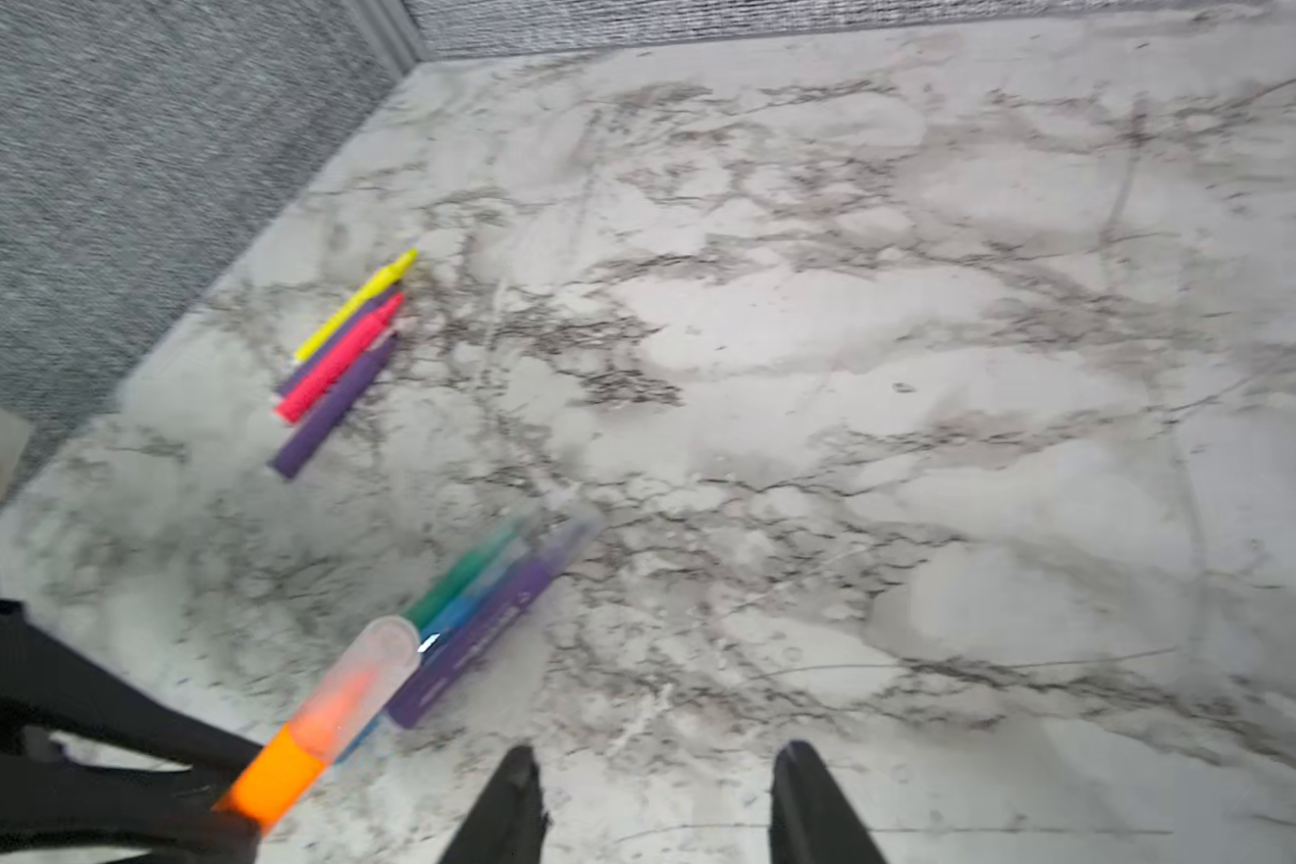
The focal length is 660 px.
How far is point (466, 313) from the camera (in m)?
0.465
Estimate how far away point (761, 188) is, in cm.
42.1
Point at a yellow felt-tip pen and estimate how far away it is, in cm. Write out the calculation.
Location: (388, 275)
Opposite edges: (295, 356), (416, 251)
Apparent span = sqrt((416 - 295)**2 + (356 - 251)**2) = 160 px
True span ~ 11.6 cm
Distance from the camera = focal length * true span / apparent span = 660 * 11.6 / 160 = 47.9 cm
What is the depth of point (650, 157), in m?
0.488
